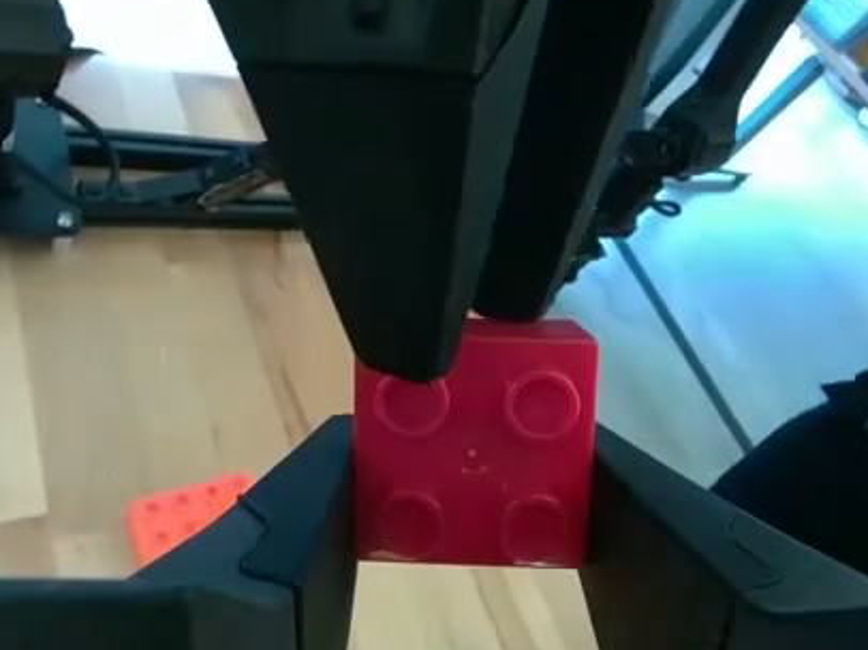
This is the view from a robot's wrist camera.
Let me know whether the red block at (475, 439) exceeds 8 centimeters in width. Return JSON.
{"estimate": false}
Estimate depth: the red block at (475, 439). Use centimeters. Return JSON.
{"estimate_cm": 9.4}
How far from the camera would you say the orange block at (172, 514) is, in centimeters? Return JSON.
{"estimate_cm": 36.7}
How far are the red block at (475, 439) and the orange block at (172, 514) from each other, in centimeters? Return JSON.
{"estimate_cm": 31.4}
